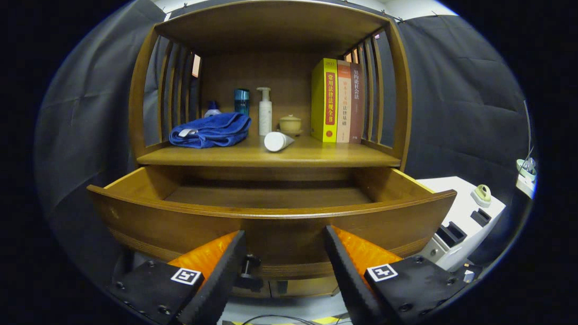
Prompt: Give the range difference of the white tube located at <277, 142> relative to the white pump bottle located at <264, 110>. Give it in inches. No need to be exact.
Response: -9 inches

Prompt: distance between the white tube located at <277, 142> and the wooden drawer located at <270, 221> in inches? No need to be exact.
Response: 8 inches

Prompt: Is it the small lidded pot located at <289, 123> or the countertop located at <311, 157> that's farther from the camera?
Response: The small lidded pot

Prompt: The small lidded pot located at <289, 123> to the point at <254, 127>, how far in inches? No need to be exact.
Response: 6 inches

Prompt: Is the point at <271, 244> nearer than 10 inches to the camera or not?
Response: Yes

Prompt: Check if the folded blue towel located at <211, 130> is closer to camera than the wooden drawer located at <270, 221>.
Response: No

